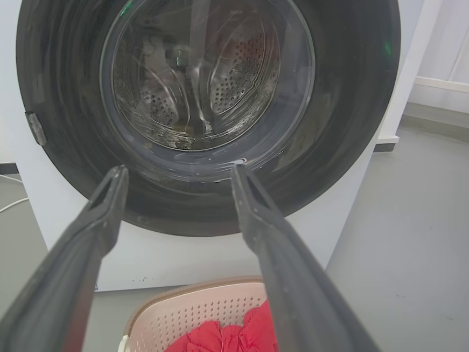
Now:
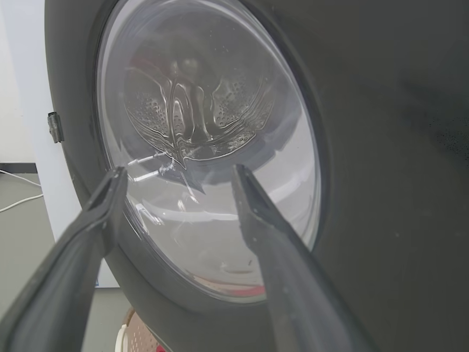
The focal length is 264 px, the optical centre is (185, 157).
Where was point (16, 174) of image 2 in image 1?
[7, 175]
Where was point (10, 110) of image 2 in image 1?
out of view
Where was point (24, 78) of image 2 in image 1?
out of view
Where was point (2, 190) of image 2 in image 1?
out of view
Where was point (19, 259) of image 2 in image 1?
[13, 265]
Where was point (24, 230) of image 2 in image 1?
[18, 234]
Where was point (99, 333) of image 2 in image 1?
[101, 340]
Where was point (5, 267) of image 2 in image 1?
out of view
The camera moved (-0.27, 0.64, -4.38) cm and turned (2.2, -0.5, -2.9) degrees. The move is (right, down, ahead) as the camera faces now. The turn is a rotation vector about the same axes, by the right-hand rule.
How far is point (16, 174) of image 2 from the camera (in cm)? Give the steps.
In image 1: (7, 175)
Lens distortion: small
Corrected for the turn = (7, 175) rotated by (-2.2, 0.5, 2.9) degrees = (9, 176)
Disparity in x = 9 − 16 = -7 px, too small to triangulate
Estimated depth ≈ 115.2 cm
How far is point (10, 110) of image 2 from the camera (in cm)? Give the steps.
In image 1: out of view, so can't triangulate
Estimated depth ≈ 101.7 cm
